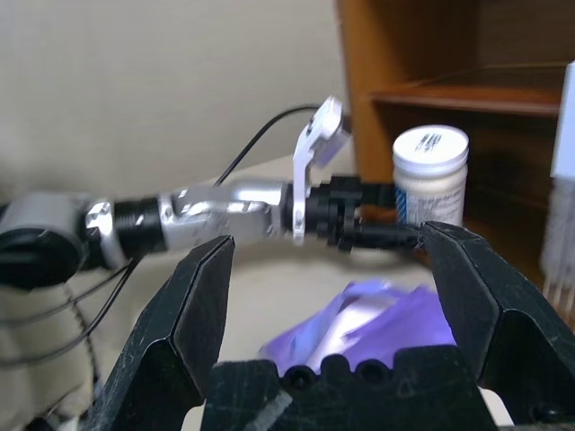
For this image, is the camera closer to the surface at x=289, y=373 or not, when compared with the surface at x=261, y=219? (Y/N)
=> Y.
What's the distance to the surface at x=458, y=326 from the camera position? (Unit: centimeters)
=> I'd estimate 8.3 cm.
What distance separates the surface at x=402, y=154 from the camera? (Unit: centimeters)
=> Roughly 27.4 cm from the viewpoint.
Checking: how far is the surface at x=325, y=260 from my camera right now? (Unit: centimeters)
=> 39.4 cm, roughly.
